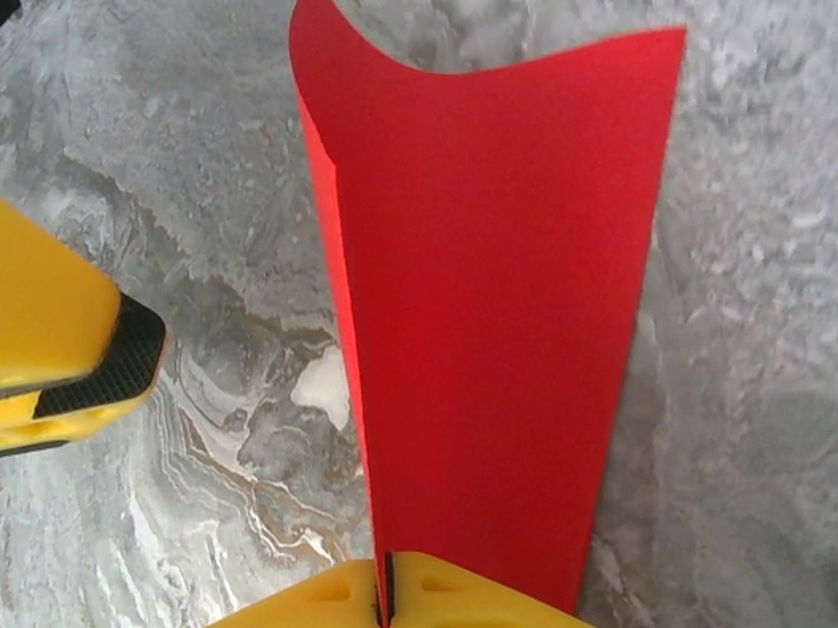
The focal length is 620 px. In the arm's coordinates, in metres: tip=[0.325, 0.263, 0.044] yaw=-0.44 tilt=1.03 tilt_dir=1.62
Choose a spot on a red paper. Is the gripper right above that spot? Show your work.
Red paper: pixel (487, 197)
Going straight down, the gripper lands at: (480, 594)
Error right in the image ~ 0.015 m
Error up in the image ~ 0.076 m
Image right, in the arm's axes = (cos(yaw), sin(yaw)) = (cos(-0.44), sin(-0.44)) = (0.905, -0.426)
Image up, in the arm's axes = (-sin(yaw), cos(yaw)) = (0.426, 0.905)
Move = error right * image right + error up * image up = 0.015 * (0.905, -0.426) + 0.076 * (0.426, 0.905) = (0.046, 0.062) m
Target = tip + move = (0.325, 0.263) + (0.046, 0.062) = (0.371, 0.325) m
Length of the move = sqrt(0.046**2 + 0.062**2) = 0.077 m
Lined up (within 0.02 m)? 0.077 >= 0.02, so no
